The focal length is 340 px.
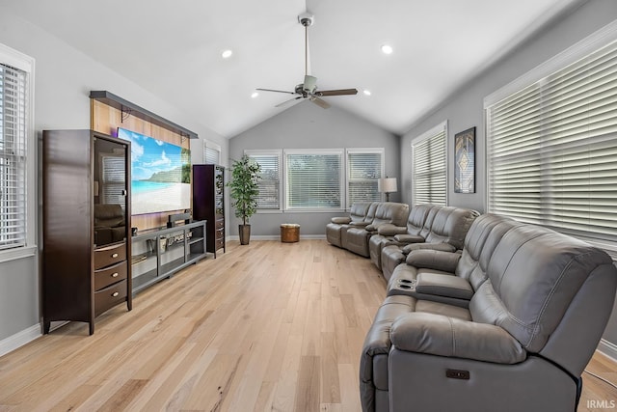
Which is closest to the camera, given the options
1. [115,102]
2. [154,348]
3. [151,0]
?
[154,348]

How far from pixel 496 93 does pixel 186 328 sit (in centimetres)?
401

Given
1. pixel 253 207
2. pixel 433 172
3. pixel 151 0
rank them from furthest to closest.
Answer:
pixel 253 207 > pixel 433 172 > pixel 151 0

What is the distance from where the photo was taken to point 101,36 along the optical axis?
10.7 feet

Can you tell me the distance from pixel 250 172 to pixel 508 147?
17.6 ft

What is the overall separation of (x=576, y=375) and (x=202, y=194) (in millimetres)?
5672

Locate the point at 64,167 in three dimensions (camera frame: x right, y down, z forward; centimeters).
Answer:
(-200, -32, 279)

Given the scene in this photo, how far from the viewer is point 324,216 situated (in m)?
8.48

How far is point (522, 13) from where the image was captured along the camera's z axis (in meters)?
2.90

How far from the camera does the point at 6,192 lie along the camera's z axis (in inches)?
101

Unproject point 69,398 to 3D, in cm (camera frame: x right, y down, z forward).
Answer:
(-136, 109, 194)

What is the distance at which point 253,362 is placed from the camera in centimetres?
235

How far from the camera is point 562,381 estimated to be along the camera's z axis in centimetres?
131

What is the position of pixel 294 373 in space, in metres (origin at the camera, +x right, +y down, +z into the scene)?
(-0.09, 1.08, 2.18)

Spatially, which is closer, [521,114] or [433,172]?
[521,114]

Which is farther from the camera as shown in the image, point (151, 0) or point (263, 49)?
point (263, 49)

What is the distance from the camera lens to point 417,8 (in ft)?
11.3

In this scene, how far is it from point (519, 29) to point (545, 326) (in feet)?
9.53

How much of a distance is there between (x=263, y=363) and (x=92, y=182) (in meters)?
2.01

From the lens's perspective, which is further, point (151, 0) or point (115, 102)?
point (115, 102)

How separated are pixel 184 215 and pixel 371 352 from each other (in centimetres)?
425

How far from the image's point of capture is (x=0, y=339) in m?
2.45

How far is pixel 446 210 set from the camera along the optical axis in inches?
168
